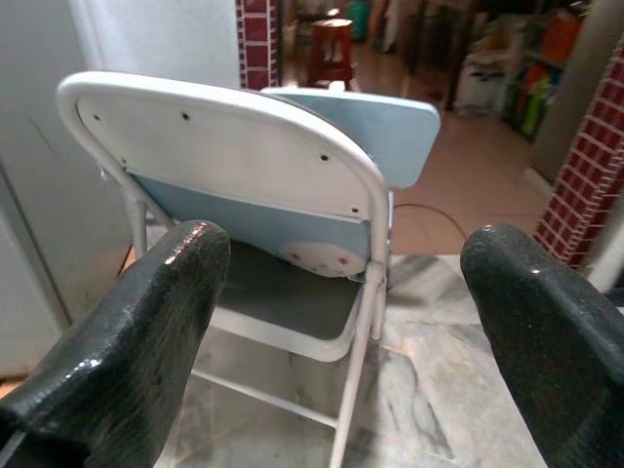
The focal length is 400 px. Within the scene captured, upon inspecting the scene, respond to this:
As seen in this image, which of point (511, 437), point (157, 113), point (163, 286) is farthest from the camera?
point (511, 437)

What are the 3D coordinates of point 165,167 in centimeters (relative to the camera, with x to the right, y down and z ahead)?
(-17.9, -7.8, 48.5)

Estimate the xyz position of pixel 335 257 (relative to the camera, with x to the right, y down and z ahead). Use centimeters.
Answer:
(3.5, 3.8, 55.2)

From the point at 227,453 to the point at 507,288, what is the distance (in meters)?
0.91

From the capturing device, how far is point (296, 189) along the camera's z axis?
43.0cm

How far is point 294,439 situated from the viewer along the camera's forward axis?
859mm

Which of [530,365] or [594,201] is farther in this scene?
[594,201]

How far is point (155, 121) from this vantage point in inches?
16.33

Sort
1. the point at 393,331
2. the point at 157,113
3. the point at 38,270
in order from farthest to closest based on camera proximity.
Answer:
the point at 393,331 → the point at 38,270 → the point at 157,113

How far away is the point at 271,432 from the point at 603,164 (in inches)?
42.66

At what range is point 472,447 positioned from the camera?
864 millimetres

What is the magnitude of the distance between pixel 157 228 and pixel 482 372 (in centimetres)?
86.8

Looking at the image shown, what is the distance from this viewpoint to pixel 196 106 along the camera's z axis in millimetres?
375

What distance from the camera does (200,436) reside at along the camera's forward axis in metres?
0.87

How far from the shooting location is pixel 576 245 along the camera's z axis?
46.07 inches

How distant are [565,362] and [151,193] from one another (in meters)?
0.60

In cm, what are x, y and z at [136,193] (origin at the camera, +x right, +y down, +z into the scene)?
(-25.8, -5.5, 58.7)

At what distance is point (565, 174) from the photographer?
1218 mm

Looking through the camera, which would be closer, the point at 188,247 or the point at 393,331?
the point at 188,247

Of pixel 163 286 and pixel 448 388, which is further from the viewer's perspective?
pixel 448 388

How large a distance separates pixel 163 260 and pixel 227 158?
364 millimetres

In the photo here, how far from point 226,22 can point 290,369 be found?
81.0cm

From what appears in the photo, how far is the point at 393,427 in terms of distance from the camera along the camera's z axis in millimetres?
892
